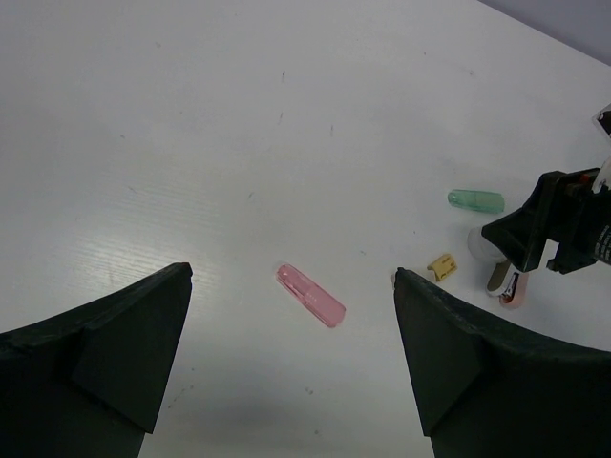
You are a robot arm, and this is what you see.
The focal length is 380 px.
What's the z-distance of the spot at (504, 246) from the camera? (Unit: centimeters) about 40.3 cm
What's the z-distance of the spot at (294, 298) from the camera? (Unit: centimeters) about 39.4 cm
What's the z-distance of the spot at (122, 339) from the camera? (Unit: centimeters) about 9.5 cm
What's the z-distance of the spot at (460, 118) from the camera? (Unit: centimeters) about 52.6 cm
What's the z-distance of the spot at (547, 129) from the camera? (Unit: centimeters) about 58.2 cm
